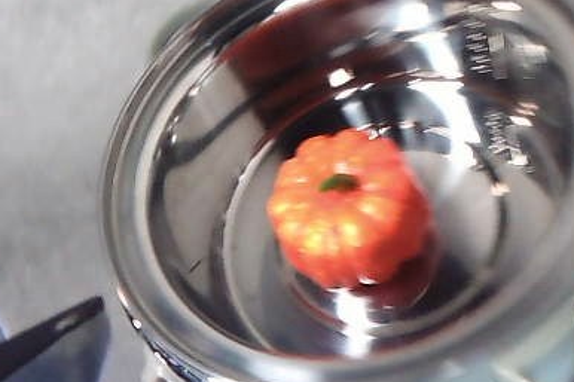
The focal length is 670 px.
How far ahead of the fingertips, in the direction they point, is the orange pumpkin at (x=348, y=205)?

6.6 in.

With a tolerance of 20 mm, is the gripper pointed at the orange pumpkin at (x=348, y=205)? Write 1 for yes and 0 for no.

0

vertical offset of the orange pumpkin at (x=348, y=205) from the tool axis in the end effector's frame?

Down by 1.9 in.

